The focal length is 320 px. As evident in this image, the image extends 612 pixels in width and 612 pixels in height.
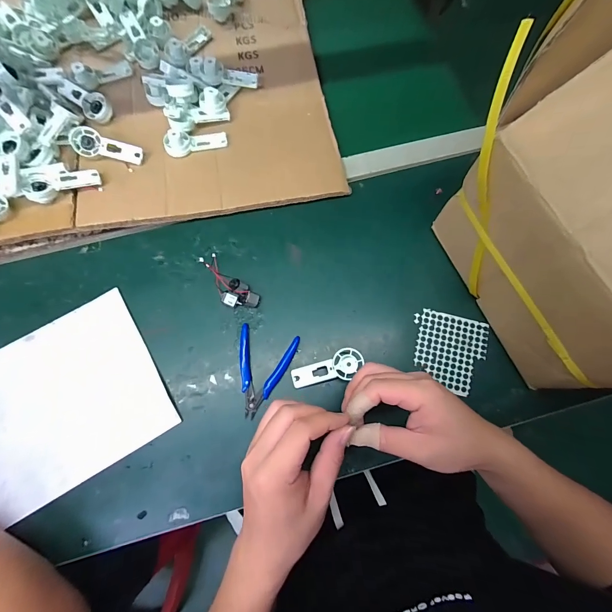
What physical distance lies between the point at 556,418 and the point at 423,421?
0.892 feet

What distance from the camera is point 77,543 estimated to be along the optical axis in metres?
0.378

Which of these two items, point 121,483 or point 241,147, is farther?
point 241,147

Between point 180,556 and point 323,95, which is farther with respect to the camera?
point 180,556

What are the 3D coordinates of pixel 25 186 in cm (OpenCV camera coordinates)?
(-36.5, -15.5, 41.8)

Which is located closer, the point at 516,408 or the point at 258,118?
the point at 516,408

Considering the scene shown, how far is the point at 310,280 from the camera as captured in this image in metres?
0.468

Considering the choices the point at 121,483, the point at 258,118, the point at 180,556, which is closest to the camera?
the point at 121,483

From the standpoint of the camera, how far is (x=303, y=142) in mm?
510

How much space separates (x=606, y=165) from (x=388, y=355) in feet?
0.948

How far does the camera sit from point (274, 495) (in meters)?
0.254

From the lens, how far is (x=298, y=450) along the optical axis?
0.264 m

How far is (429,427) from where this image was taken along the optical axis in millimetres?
292

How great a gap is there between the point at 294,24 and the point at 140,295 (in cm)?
55.8

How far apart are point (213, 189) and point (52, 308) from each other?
0.280m

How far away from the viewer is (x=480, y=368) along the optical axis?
1.425ft

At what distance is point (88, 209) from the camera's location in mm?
455

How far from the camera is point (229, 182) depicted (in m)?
0.486

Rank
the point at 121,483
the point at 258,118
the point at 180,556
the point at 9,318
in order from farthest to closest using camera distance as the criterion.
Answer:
the point at 180,556 → the point at 258,118 → the point at 9,318 → the point at 121,483

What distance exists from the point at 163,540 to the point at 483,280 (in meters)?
0.966

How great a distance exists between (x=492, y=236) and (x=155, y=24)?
631 mm

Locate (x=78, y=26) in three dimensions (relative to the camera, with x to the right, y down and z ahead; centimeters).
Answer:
(-37.2, -45.8, 52.6)

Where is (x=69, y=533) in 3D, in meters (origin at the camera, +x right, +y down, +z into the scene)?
(-0.278, 0.268, 0.379)
